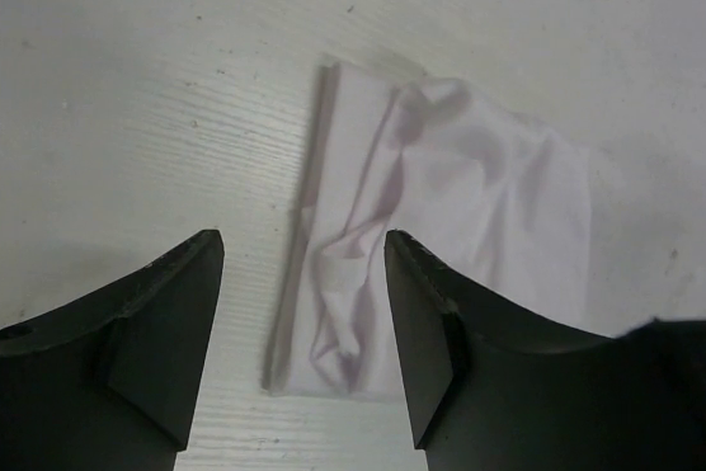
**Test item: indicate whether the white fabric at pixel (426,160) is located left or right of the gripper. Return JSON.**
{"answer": "right"}

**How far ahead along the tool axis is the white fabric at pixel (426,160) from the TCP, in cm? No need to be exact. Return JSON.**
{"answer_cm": 10}

